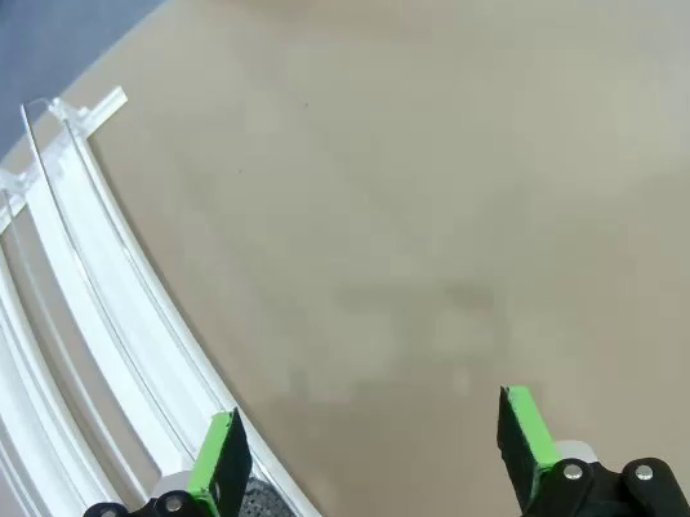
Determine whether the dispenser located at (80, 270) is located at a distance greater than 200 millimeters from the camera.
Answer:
yep
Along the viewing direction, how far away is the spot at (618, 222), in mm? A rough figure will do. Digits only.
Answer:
233
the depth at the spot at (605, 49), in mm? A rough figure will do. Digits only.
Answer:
251
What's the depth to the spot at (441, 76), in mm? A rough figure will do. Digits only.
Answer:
264
